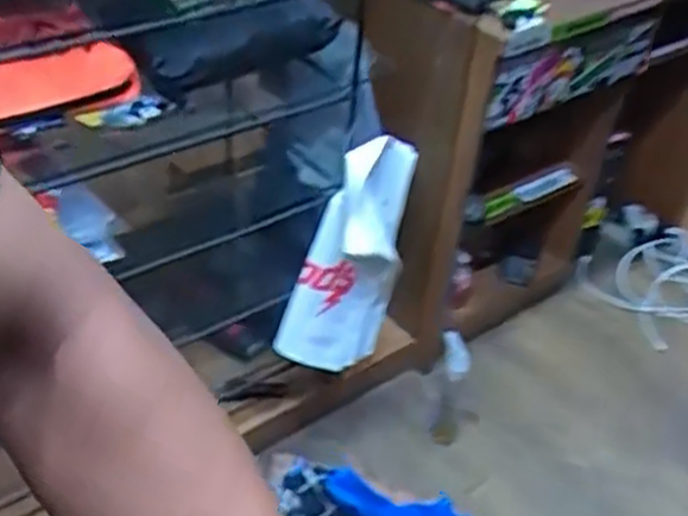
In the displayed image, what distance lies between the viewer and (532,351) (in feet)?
6.188

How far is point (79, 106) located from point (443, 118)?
62.4 cm

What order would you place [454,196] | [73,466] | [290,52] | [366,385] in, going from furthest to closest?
[366,385]
[454,196]
[290,52]
[73,466]

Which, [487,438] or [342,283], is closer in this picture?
[342,283]

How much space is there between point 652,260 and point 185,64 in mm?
1322

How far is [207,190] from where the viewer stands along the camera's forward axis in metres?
1.726

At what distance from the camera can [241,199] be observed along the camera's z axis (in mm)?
1730

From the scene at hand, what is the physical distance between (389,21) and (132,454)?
1181 millimetres

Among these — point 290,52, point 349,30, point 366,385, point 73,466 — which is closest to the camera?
point 73,466

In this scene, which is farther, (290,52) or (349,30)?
(349,30)

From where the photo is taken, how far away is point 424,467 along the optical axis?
1675 millimetres

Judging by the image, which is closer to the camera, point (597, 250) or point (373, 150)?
point (373, 150)

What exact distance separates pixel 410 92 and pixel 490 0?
20.8 centimetres

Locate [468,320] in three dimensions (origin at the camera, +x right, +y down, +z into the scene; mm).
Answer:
(275, 137, 1940)

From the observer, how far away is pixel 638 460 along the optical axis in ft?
5.624

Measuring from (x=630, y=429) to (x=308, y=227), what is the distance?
77.0cm

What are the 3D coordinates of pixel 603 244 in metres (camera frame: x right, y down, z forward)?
(0.622, -0.033, 2.114)

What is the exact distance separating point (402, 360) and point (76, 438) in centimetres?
144.0

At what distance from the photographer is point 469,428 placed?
1.723 metres

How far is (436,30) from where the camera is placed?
143.3cm

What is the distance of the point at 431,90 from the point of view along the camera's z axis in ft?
4.934

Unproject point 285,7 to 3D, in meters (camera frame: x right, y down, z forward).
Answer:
(-0.081, -0.347, 1.224)

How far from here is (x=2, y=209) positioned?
37.2 centimetres
